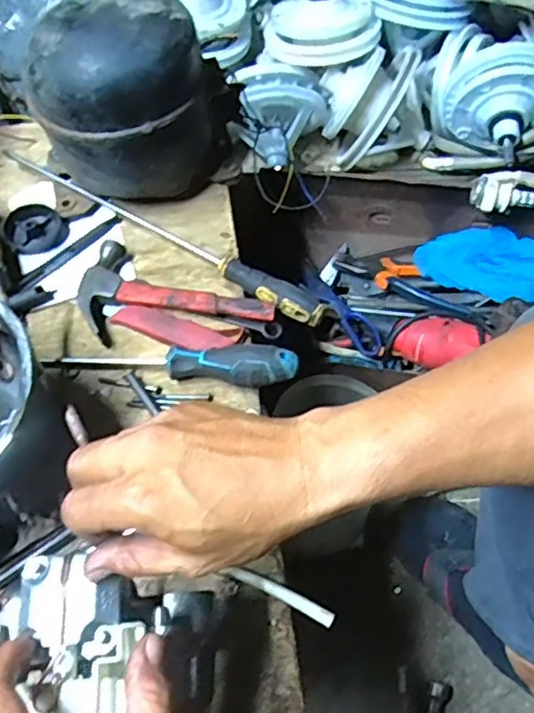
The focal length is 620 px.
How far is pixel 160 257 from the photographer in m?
0.620

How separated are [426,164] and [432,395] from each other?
1.968 feet

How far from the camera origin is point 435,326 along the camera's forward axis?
2.409ft

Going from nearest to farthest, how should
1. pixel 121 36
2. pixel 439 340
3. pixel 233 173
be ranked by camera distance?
1. pixel 121 36
2. pixel 233 173
3. pixel 439 340

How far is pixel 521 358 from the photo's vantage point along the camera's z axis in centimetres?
31.7

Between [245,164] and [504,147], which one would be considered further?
[245,164]

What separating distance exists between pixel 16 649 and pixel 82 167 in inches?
16.59

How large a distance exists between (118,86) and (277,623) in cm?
43.8

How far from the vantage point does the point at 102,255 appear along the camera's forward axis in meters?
0.603

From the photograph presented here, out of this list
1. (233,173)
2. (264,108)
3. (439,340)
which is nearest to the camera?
(233,173)

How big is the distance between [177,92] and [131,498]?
0.381m

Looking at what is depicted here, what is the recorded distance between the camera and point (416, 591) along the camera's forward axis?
2.501 ft

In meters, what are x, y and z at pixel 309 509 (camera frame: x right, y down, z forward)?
(0.021, 0.075, 0.306)

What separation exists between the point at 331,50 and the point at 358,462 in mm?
633

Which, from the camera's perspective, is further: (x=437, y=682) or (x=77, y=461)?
(x=437, y=682)

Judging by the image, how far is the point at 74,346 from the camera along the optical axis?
0.579m

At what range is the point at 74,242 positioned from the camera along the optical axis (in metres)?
0.635

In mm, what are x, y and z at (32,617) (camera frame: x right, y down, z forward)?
(-125, 139, 341)

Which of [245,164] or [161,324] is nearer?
[161,324]

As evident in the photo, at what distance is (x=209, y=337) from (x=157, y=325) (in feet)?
0.167

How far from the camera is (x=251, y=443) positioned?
316 millimetres

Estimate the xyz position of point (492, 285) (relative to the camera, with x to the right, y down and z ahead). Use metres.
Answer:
(0.287, -0.091, 0.780)

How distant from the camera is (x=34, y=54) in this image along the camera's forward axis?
51.7 cm
